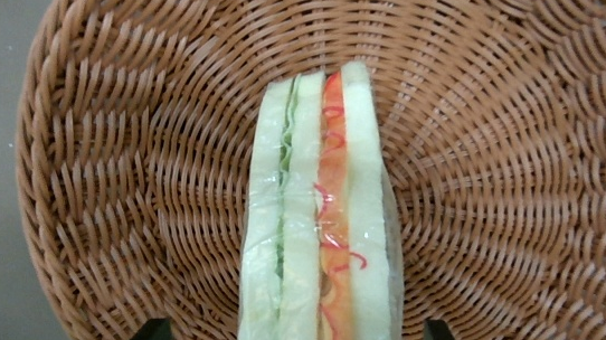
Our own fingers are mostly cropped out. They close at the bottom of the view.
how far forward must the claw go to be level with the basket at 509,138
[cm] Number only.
5.0
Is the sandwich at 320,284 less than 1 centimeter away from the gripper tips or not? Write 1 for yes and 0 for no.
0
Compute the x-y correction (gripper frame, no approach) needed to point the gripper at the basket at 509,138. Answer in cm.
9.5 to the right and 6.8 up
